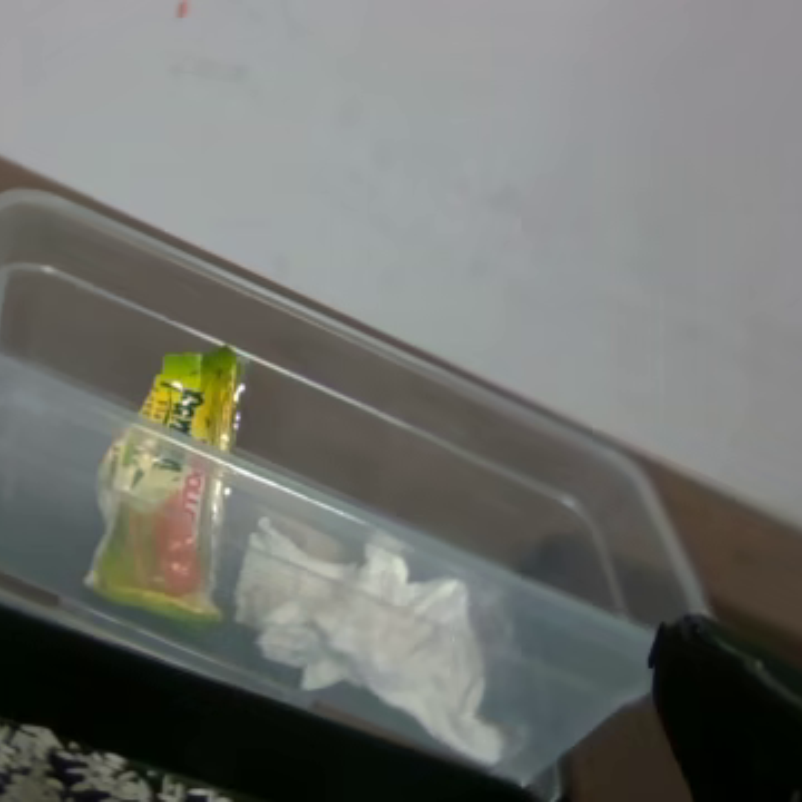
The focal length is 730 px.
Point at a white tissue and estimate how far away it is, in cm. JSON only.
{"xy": [368, 627], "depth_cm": 26.3}
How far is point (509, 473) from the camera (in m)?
0.361
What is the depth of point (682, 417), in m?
0.633
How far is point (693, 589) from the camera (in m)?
0.278
